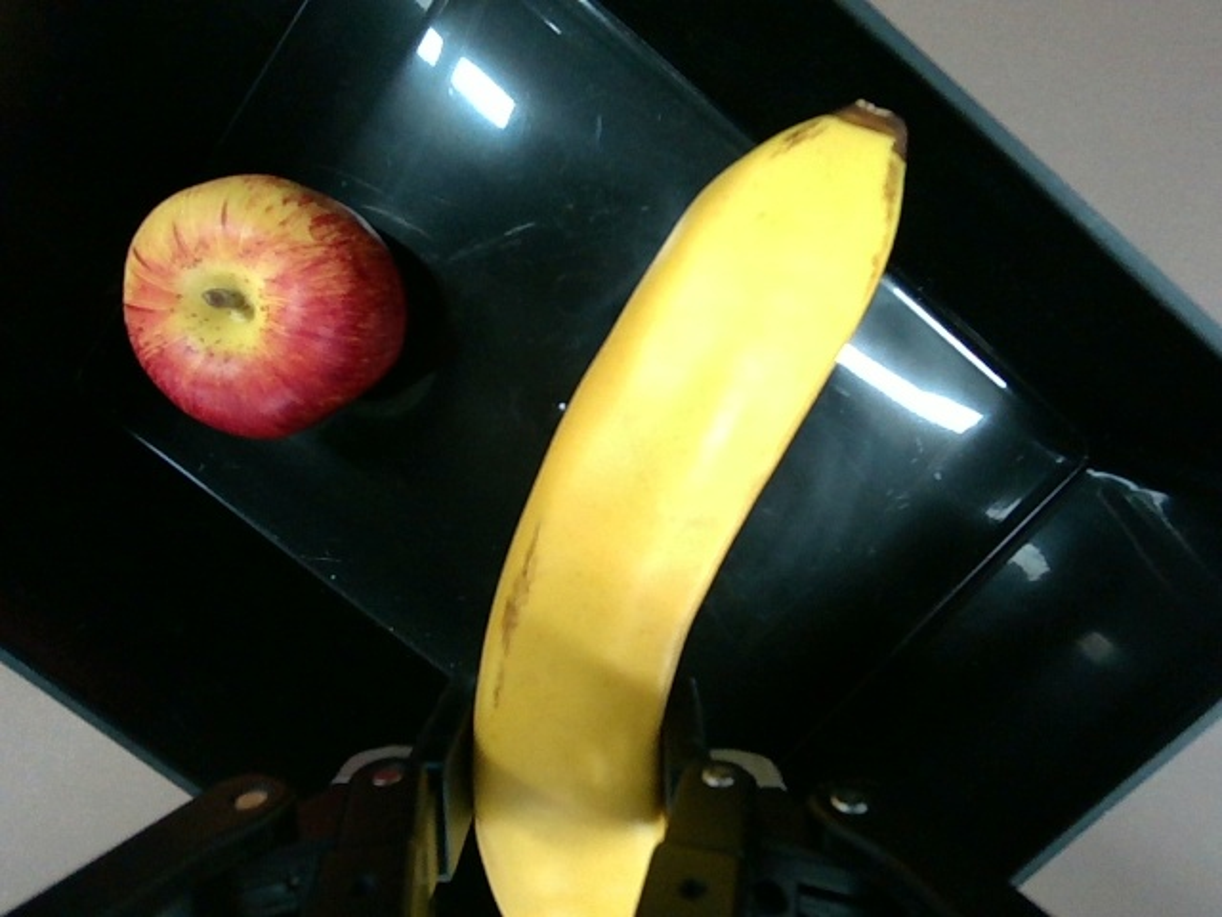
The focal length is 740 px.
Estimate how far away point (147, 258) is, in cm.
19.3
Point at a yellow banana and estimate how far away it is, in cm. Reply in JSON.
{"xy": [701, 383], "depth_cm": 11.7}
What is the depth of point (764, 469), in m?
0.12
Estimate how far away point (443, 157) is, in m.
0.24
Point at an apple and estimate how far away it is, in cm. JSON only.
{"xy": [264, 310], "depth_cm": 19.2}
